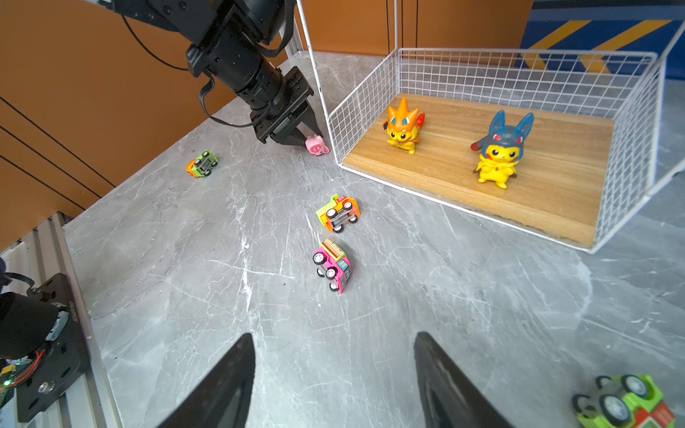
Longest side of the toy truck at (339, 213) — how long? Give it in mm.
Around 49 millimeters, longest side.
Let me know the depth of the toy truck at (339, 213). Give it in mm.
297 millimeters, roughly.
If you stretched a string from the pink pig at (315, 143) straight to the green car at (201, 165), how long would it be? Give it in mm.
They're about 222 millimeters apart.
